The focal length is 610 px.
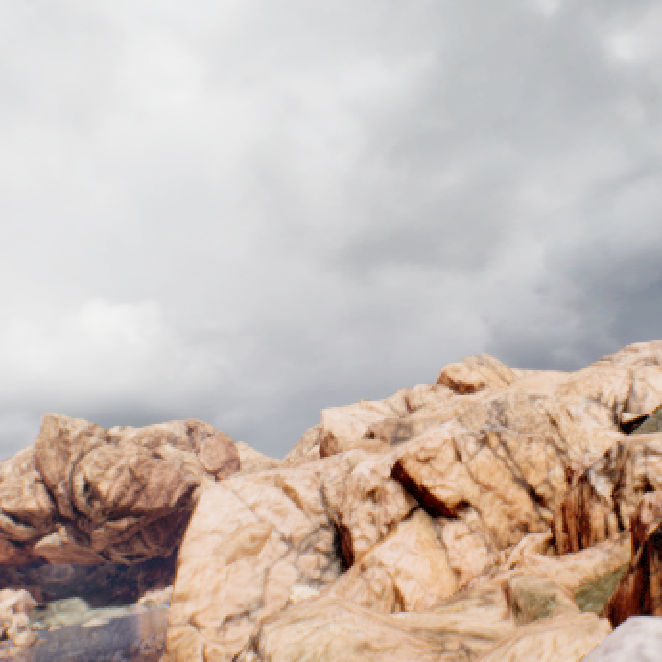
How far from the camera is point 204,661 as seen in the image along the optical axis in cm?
6272

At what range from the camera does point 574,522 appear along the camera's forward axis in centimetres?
4699

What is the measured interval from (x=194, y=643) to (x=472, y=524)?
28.7 metres

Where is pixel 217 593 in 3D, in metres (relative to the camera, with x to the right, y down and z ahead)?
(-10.88, 27.45, 70.85)

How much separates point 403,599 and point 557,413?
27369 mm

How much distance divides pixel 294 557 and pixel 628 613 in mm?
57150

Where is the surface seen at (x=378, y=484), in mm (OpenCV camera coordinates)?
(5975, 16630, 68990)

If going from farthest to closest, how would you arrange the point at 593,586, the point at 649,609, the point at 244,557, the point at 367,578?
the point at 244,557, the point at 367,578, the point at 593,586, the point at 649,609

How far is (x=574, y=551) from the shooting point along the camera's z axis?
46373 millimetres

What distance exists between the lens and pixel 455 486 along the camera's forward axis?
210 ft

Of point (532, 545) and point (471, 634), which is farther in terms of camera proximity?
point (532, 545)

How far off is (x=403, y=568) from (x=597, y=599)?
30.4 metres

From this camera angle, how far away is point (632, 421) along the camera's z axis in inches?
2952

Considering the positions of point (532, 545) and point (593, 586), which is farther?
point (532, 545)

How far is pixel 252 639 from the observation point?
32031mm

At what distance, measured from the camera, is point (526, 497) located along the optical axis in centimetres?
6356

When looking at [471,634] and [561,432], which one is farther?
[561,432]

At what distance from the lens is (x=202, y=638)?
65.1 metres

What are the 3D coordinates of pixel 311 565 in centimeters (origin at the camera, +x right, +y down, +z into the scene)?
(-119, 2578, 7238)

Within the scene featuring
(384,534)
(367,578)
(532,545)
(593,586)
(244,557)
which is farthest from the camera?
(244,557)

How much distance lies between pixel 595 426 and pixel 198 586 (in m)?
48.2

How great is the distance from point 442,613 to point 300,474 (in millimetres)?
42924

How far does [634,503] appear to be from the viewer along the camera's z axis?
135 ft
